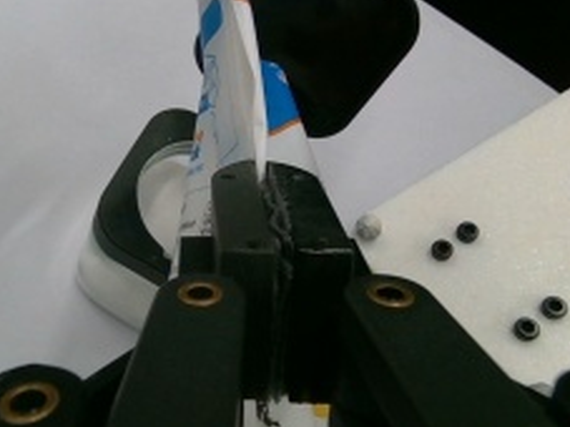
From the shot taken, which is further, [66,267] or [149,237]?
[66,267]

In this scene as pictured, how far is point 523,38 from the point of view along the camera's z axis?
2.040 feet

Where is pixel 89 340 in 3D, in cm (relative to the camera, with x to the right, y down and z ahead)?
(-9.4, 6.1, 25.2)

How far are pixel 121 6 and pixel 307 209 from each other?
307 millimetres

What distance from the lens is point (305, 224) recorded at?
3.57 inches

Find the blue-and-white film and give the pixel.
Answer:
[227,89]

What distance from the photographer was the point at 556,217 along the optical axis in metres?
0.13

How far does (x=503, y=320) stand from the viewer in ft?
0.40

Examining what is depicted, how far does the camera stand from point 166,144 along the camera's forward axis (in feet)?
0.72

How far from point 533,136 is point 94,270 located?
0.17m

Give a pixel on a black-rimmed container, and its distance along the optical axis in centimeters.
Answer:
[144, 207], 20.5 centimeters

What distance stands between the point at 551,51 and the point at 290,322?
636mm

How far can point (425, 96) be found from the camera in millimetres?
436

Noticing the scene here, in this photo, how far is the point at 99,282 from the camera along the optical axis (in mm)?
237

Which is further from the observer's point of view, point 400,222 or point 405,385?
point 400,222

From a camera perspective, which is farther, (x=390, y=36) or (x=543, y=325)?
(x=390, y=36)

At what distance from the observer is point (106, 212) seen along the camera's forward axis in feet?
0.65

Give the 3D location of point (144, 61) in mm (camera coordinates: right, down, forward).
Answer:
(-90, -97, 336)

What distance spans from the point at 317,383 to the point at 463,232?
54 mm
